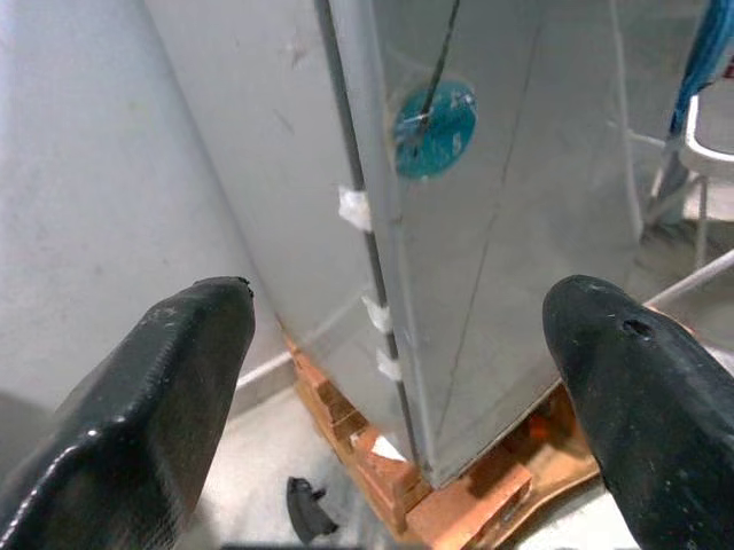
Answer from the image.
Tell me whether the small round blue sticker at (432, 128) is closer to the camera than point (43, 18). Write 1 for yes and 0 for no.
1

How far is it from the small round blue sticker at (432, 128) over to point (43, 18)? Reply in plain English.
They're about 0.534 meters apart.

Which of these two is further from the camera: point (187, 173), point (627, 331)? Reply in plain English.
Probably point (187, 173).

Give me the range from the camera to point (679, 442). Reply in plain English.
The depth is 0.061 meters.

Find the depth of point (338, 55). Reply in plain English.
I'd say 0.266 meters.

Find the depth of point (450, 352). Reply in plain English.
I'd say 0.460 meters.

